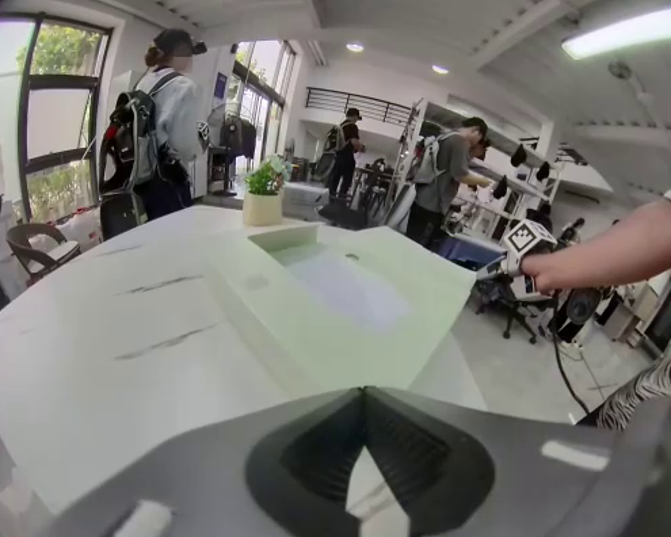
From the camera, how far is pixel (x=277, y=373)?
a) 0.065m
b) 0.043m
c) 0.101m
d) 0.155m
d) 0.155m
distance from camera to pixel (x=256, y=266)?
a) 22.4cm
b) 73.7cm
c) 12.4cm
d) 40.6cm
a) 22.4cm
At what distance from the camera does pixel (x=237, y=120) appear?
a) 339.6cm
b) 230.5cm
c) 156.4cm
a) 339.6cm
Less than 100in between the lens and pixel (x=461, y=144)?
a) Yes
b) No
a) Yes
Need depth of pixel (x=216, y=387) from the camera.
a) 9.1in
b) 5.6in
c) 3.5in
b) 5.6in
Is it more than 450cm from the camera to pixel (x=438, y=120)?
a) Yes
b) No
b) No
